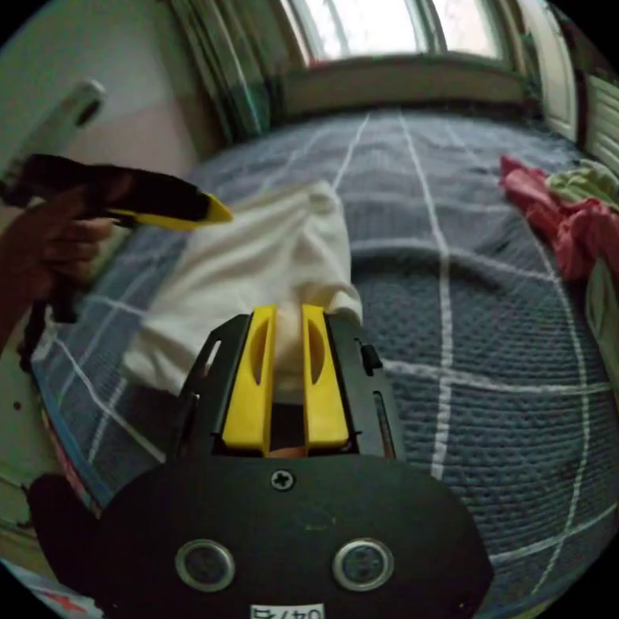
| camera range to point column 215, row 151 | 1.294 meters. |
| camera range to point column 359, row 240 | 0.279 meters. |
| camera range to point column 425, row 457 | 0.130 meters. |
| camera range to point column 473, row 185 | 0.344 meters. |
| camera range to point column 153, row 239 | 0.536 meters. |
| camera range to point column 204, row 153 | 1.216 meters. |
